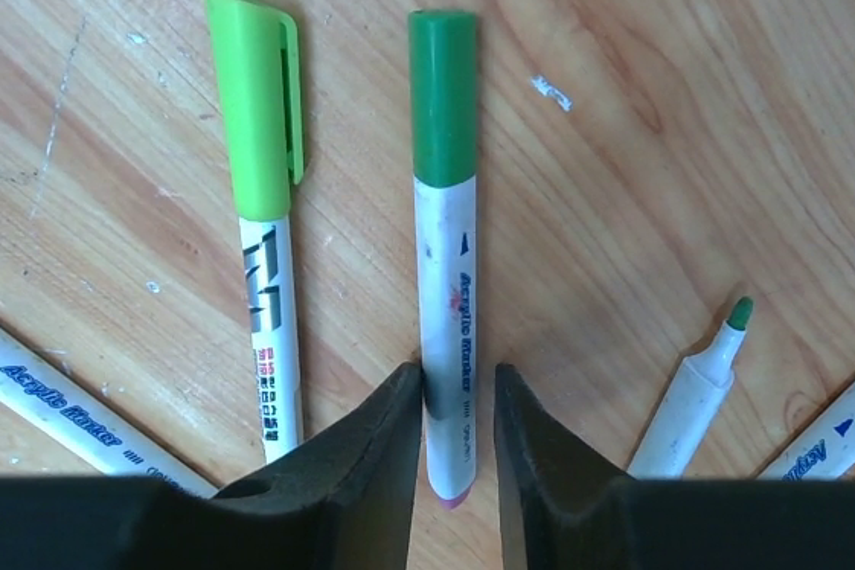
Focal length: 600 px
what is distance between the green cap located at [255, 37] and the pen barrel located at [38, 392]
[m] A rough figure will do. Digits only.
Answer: 0.11
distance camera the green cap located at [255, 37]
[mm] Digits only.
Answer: 103
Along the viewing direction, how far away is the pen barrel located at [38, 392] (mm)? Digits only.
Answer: 149
